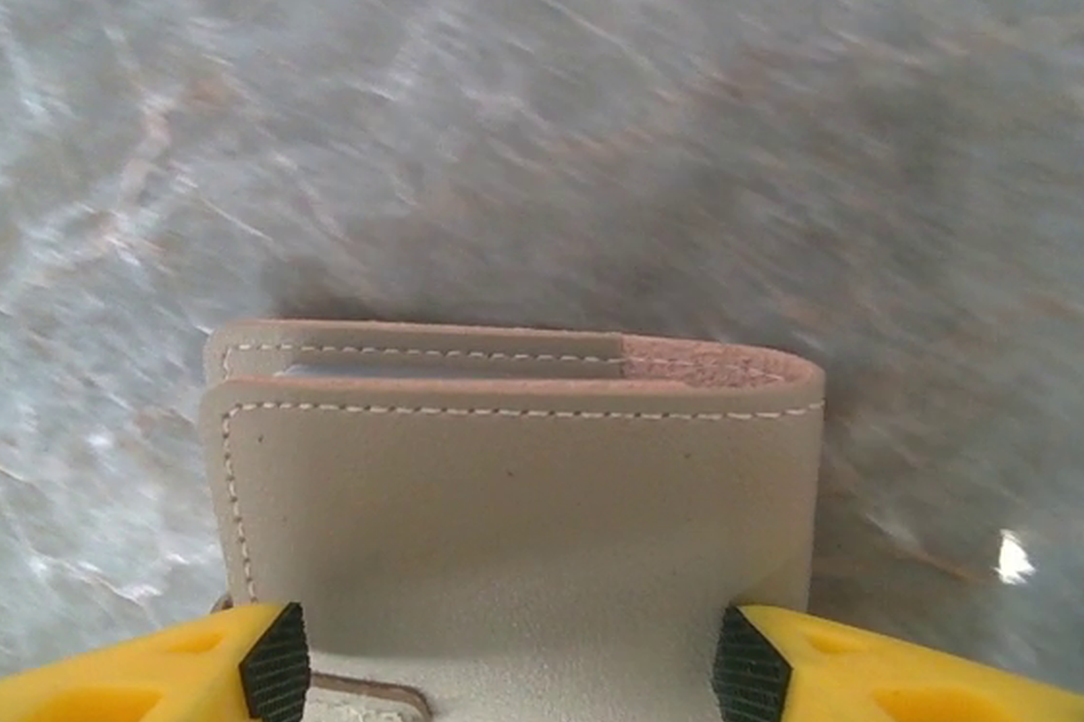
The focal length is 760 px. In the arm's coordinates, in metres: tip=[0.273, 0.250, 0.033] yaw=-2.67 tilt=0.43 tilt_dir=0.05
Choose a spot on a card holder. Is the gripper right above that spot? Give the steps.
Card holder: at (523, 495)
Spot straight below the gripper: (516, 632)
Error right in the image ≈ 0.001 m
Error up in the image ≈ 0.020 m
Image right, in the arm's axes = (cos(yaw), sin(yaw)) = (cos(-2.67), sin(-2.67)) = (-0.891, -0.454)
Image up, in the arm's axes = (-sin(yaw), cos(yaw)) = (0.454, -0.891)
Move = error right · image right + error up · image up = 0.001 · (-0.891, -0.454) + 0.020 · (0.454, -0.891) = (0.008, -0.018) m
Goal = tip + move = (0.273, 0.250) + (0.008, -0.018) = (0.281, 0.232) m
Distance to move = √(0.008² + (-0.018)²) = 0.01970 m
Lined up (within 0.02 m)? 0.01970 < 0.02, so yes
